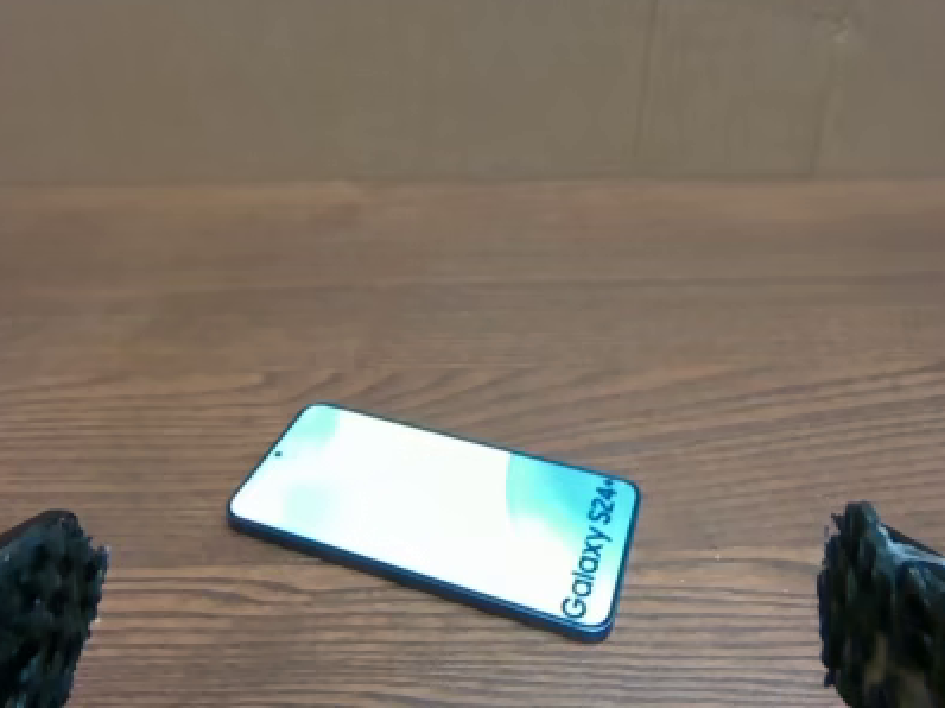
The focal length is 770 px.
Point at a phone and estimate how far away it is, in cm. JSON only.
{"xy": [492, 526], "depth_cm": 30.3}
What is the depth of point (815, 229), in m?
0.551
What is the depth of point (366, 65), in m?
0.579
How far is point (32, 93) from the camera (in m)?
0.579
